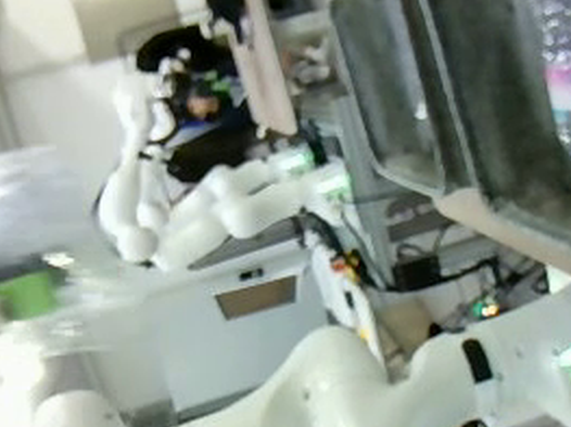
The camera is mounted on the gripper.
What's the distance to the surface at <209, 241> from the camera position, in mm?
Approximately 2653 millimetres.
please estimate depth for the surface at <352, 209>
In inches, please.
It's roughly 92.1 inches from the lens.
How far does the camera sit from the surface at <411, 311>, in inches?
I'd say 107.6 inches.
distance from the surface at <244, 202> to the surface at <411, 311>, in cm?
Straight line: 71.9 centimetres.
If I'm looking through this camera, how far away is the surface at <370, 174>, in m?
Maybe 2.350 metres.
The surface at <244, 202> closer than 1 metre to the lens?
Nope
